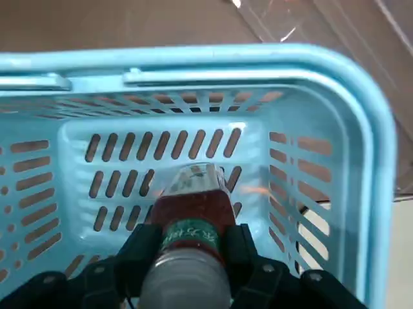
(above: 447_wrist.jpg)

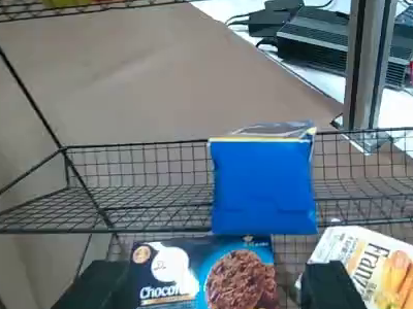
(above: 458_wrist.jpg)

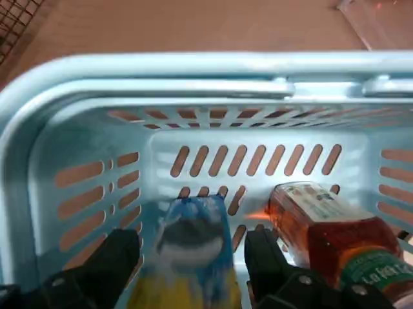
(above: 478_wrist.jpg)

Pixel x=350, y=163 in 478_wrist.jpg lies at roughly 28.6 cm from the camera.
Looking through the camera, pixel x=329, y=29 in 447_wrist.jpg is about 29.2 cm away.
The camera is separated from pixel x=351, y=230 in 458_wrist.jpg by 43.7 cm.
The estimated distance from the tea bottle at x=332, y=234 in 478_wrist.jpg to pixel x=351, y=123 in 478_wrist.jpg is 10.8 cm.
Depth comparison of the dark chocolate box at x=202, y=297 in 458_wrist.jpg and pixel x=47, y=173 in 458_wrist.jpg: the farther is pixel x=47, y=173 in 458_wrist.jpg.
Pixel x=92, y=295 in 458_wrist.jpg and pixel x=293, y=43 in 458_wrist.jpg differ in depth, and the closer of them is pixel x=92, y=295 in 458_wrist.jpg.
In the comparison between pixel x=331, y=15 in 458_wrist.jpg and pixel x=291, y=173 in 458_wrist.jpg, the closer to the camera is pixel x=291, y=173 in 458_wrist.jpg.
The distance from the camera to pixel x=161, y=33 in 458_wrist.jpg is 91.2 cm.
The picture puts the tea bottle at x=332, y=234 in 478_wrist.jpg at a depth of 16.5 cm.
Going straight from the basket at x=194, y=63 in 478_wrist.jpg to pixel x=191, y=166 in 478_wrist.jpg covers 19.1 cm.
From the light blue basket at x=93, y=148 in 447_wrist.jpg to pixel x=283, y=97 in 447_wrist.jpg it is 23.8 cm.
